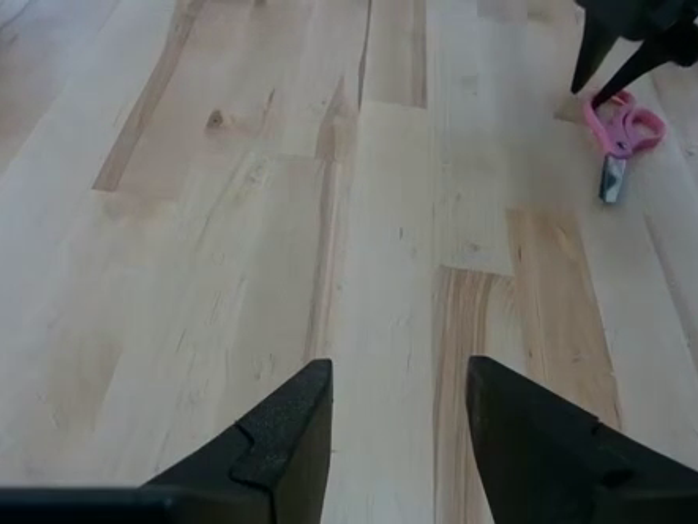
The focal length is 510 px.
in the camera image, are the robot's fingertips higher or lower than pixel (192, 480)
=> The robot's fingertips are higher in the camera image.
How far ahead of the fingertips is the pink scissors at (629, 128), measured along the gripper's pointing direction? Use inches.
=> Approx. 10.3 inches.
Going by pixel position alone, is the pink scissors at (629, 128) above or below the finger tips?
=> In the photo, the pink scissors at (629, 128) is above the finger tips.
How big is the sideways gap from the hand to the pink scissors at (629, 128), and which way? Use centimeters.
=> 17.3 centimeters to the right, more or less.
